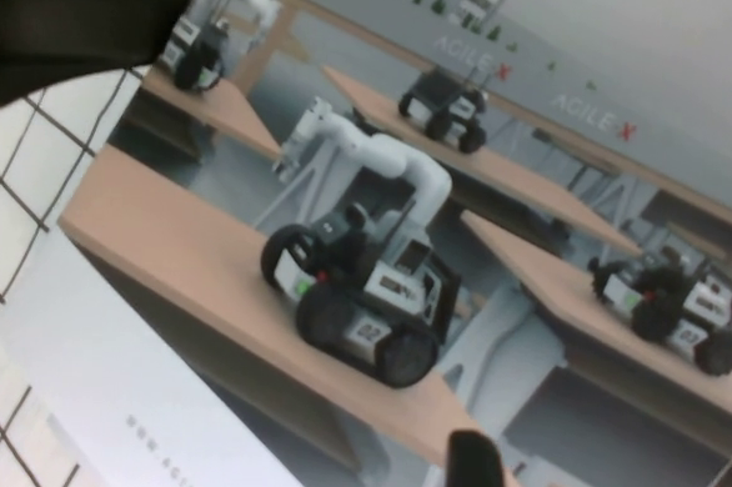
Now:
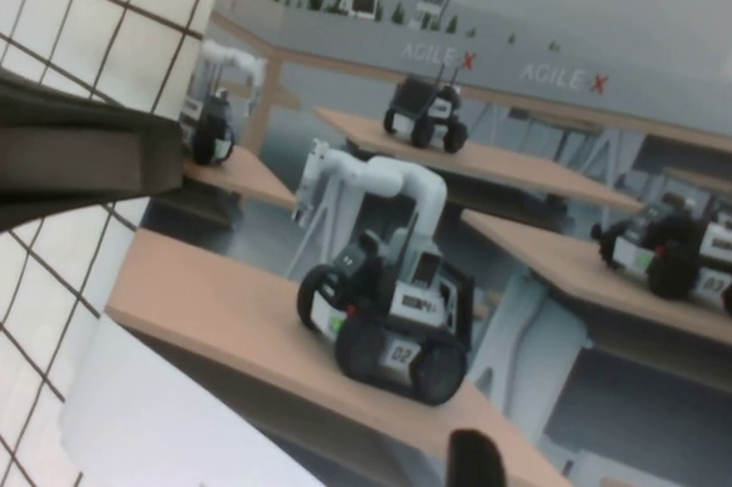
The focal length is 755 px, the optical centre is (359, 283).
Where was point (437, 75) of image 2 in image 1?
[467, 76]
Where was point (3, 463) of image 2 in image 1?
out of view
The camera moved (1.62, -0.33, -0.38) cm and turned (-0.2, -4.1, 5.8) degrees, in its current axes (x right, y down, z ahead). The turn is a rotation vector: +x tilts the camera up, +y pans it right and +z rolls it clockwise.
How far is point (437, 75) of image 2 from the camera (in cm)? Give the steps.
In image 1: (467, 76)
Lens distortion: small
Without the rotation = (467, 76) rotated by (0.2, 4.1, -5.8) degrees = (501, 58)
Parallax in x = 501 - 437 = 64 px
Pixels from centre = 501 - 359 = 142 px
Depth = (focal length · move right - pixels from centre · move ahead) / parallax = (755 · 1.62 - 142 · (-0.38)) / 64 = (1223.1 - (-53.96)) / 64 = 1277.06 / 64 = 20.0 cm
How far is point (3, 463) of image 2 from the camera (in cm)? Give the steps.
In image 1: out of view, so can't triangulate
Depth by eye ≈ 35.3 cm
